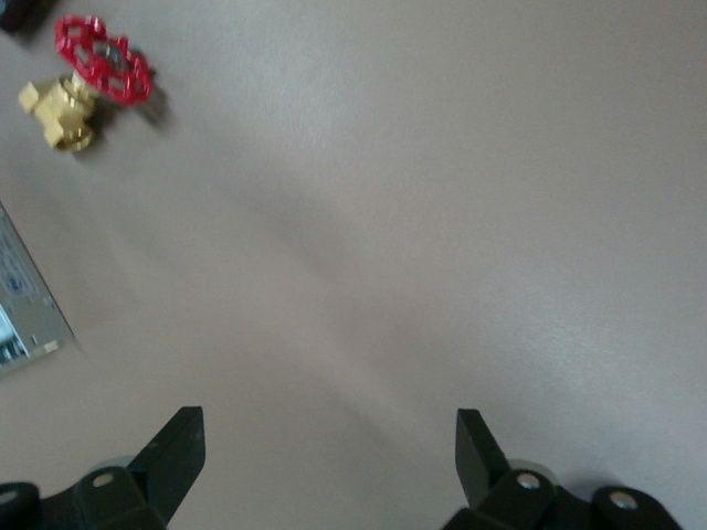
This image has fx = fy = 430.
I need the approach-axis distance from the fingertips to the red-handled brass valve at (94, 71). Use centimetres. 7
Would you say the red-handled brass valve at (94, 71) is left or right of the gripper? left
